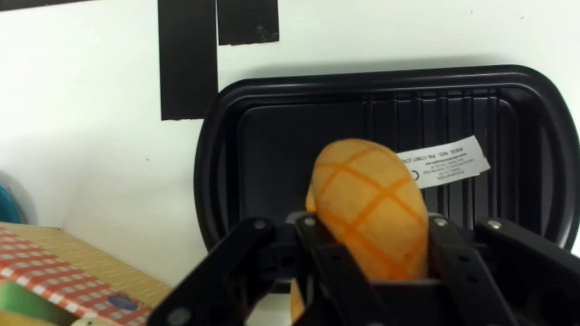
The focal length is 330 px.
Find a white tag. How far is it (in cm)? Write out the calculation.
Position in the image: (440, 164)
Edges: (440, 145), (449, 182)
Apparent span = sqrt((449 - 440)^2 + (182 - 145)^2) = 38 px
True span: about 2.8 cm
Depth = focal length * true span / apparent span = 330 * 2.8 / 38 = 24.3 cm
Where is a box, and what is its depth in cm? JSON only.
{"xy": [69, 273], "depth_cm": 21.4}
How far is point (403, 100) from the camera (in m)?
0.25
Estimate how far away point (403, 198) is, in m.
0.13
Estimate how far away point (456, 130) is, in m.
0.24
